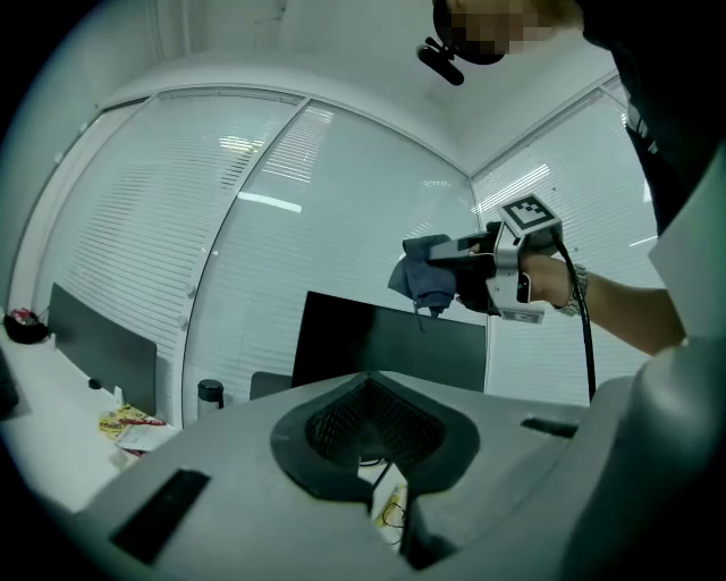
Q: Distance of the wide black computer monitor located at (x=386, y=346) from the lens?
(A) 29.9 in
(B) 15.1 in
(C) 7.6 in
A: B
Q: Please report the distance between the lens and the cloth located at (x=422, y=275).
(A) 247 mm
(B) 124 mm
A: A
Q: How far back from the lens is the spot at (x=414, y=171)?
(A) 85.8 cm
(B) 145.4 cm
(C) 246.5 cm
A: A
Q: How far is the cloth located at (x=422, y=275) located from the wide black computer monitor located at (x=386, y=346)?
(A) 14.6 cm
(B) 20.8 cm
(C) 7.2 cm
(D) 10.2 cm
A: B
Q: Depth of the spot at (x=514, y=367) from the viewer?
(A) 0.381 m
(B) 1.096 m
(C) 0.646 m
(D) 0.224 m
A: C
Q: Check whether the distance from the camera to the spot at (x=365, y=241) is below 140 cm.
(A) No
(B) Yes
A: B
